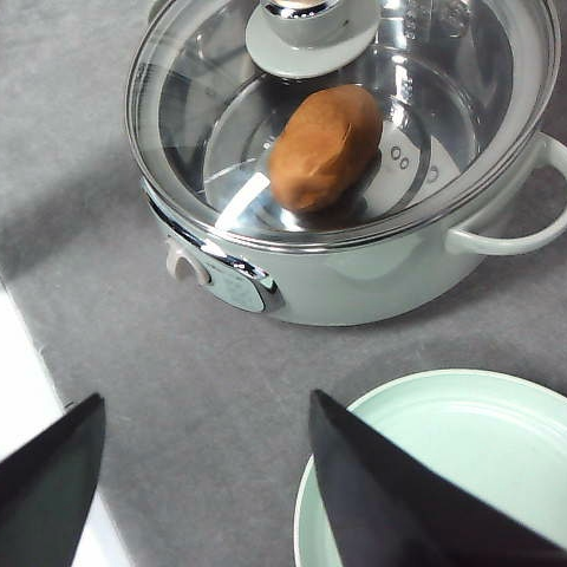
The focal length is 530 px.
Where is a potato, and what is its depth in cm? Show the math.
Location: (327, 144)
Opposite edges: (284, 207), (364, 90)
Size in the image = √((364 - 284)² + (207 - 90)²) = 142 px
Physical size ≈ 9.0 cm
Distance = focal length × physical size / size in the image = 530 × 9.0 / 142 = 33.6 cm
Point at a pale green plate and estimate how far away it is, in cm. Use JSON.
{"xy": [493, 431], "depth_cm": 33.0}
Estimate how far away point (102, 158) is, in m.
0.51
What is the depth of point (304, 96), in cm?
42.0
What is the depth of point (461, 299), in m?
0.37
